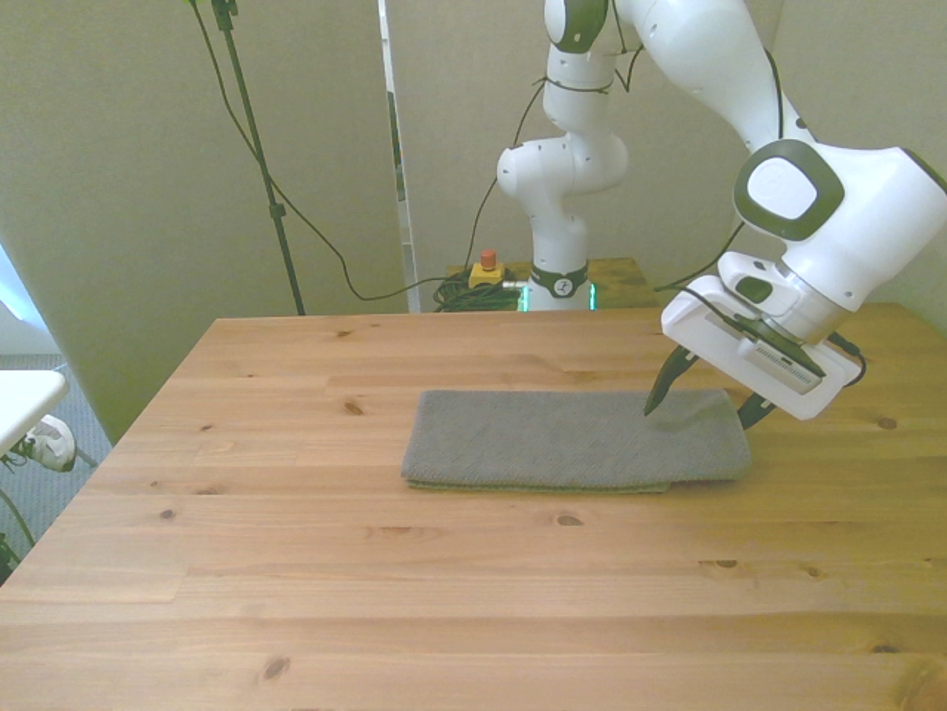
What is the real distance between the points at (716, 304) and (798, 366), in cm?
11.1
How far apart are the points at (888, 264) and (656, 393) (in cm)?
25.0
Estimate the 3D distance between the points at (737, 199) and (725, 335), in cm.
13.9
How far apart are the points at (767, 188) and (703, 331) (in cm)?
15.0
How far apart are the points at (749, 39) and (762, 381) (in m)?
0.375
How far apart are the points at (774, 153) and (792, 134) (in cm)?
14.1
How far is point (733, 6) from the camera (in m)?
0.622
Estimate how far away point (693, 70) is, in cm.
65.9
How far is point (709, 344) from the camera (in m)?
0.615
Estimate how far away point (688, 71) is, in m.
0.662
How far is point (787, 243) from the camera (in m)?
0.571
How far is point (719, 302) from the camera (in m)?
0.591
